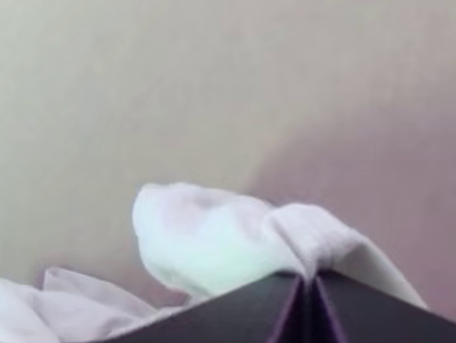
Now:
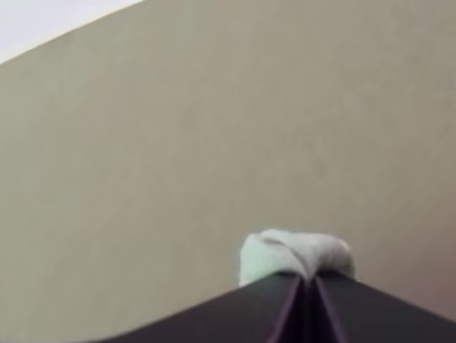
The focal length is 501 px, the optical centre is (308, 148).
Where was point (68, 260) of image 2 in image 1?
[255, 188]
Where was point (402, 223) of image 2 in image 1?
out of view
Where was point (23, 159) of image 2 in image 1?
[161, 26]
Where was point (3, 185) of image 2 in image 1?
[129, 58]
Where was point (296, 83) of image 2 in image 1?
out of view
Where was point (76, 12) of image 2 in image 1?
out of view
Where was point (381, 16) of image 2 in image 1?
out of view
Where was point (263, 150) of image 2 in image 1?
out of view
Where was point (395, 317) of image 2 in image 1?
on the gripper
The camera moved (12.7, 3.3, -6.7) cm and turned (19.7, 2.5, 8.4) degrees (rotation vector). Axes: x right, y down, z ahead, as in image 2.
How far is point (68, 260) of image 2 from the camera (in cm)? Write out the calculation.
Match in image 1: (255, 188)
Lens distortion: too large to triangulate
Depth by eye ≈ 29.1 cm
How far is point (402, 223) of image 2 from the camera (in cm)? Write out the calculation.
Match in image 1: out of view, so can't triangulate
Depth by eye ≈ 23.1 cm
